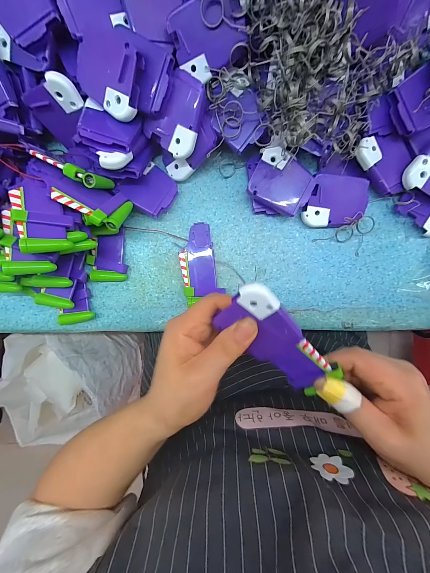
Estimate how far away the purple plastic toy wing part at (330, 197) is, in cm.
24.7
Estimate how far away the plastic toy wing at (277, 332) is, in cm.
19.4
